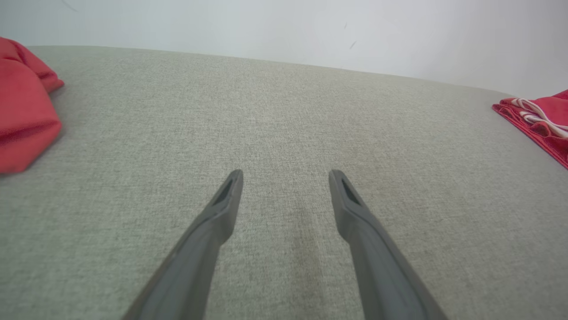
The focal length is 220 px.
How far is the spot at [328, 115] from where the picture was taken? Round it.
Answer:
about 21 centimetres
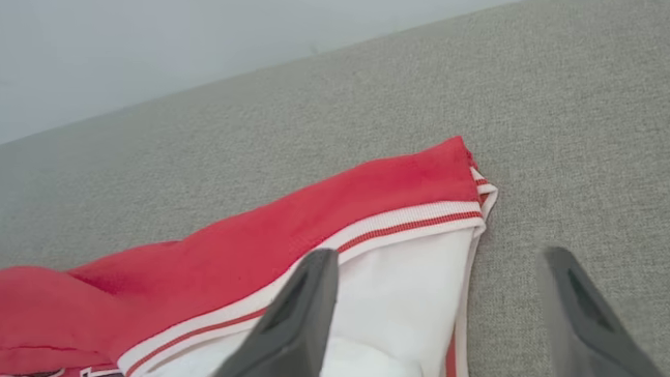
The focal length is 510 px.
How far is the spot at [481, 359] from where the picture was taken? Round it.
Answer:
about 17 centimetres
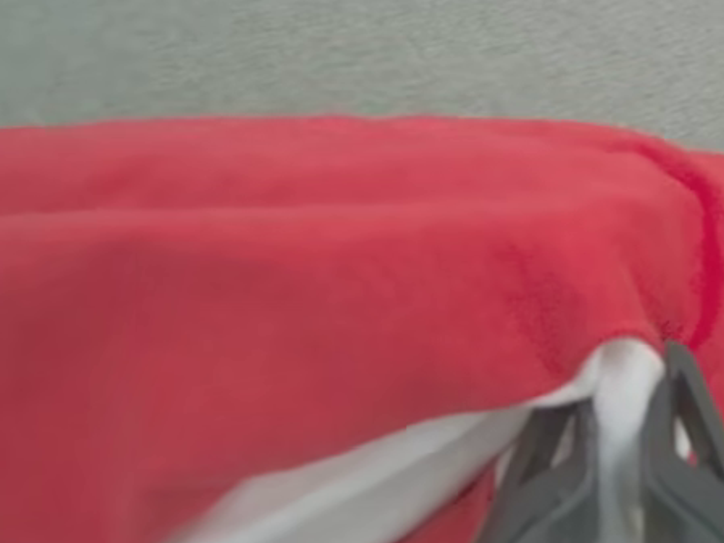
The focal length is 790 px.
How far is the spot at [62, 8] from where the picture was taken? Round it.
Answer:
about 30 centimetres
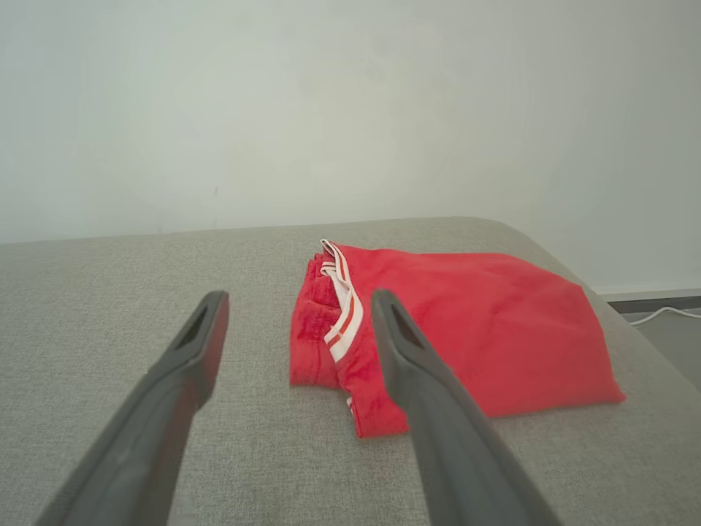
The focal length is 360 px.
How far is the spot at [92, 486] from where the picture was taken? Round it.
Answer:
about 5 centimetres
